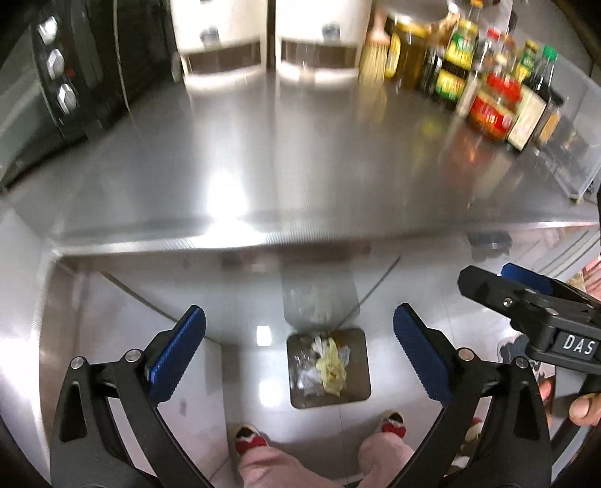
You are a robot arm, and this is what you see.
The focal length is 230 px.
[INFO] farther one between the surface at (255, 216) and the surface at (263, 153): The surface at (263, 153).
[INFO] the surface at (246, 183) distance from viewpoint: 16.6 cm.
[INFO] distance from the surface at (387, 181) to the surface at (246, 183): 11.3 cm.
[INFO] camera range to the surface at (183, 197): 15.7 cm.
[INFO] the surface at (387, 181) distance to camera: 17.7 cm.
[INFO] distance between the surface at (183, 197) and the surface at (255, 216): 6.2 cm.
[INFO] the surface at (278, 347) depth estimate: 80.4 cm.
